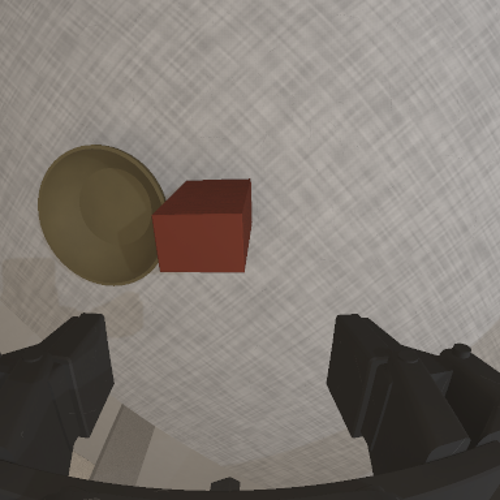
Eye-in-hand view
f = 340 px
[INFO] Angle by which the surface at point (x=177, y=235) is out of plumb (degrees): 90°
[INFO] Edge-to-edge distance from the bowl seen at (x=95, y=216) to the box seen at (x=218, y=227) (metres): 0.008 m
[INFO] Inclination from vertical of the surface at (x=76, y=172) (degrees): 44°
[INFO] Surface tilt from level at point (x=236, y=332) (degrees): 0°
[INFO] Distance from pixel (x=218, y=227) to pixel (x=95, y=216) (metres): 0.164 m
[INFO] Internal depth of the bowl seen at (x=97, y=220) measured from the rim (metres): 0.034 m
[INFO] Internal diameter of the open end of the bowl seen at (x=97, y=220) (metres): 0.122 m
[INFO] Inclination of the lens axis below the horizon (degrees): 65°
